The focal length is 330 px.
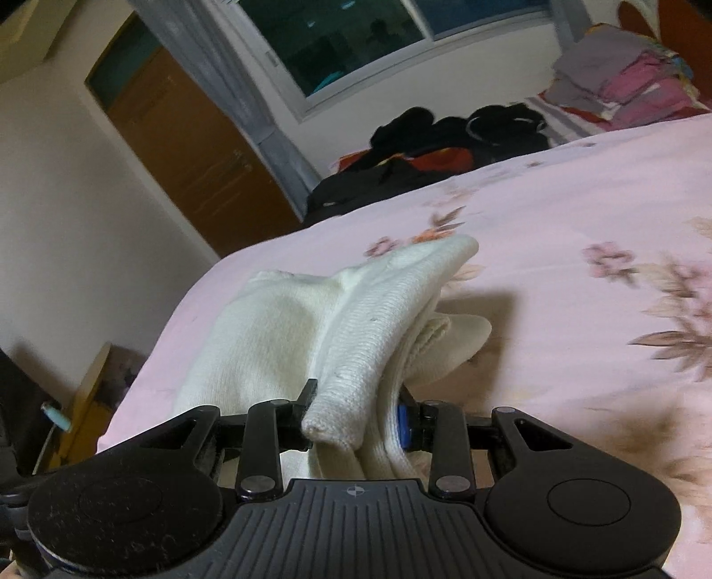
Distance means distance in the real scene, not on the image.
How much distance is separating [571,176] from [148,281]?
2.483 m

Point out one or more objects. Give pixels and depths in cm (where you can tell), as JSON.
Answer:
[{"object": "sheet", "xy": [578, 214], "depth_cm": 29.5}, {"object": "white sock", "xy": [356, 321]}]

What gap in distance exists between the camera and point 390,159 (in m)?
1.125

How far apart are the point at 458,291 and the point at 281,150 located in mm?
1798

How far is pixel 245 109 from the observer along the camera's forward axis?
1.577 meters

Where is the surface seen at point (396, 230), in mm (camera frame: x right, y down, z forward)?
(56, -105, 440)

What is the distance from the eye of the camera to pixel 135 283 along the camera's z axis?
197.4cm

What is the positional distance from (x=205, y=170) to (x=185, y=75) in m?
0.722

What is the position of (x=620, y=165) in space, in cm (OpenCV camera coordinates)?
(34.6, -18.6, 30.0)

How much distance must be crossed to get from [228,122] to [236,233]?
85.7 cm

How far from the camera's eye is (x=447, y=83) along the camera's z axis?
4.818 ft

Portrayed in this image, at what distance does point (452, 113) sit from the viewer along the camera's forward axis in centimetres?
158.2

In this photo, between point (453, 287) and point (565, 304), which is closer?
point (565, 304)

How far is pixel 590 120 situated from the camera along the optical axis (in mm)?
905

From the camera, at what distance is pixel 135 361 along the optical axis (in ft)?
5.887

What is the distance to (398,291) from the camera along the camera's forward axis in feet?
0.448

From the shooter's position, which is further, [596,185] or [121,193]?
[121,193]

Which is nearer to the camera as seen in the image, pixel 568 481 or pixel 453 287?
pixel 568 481
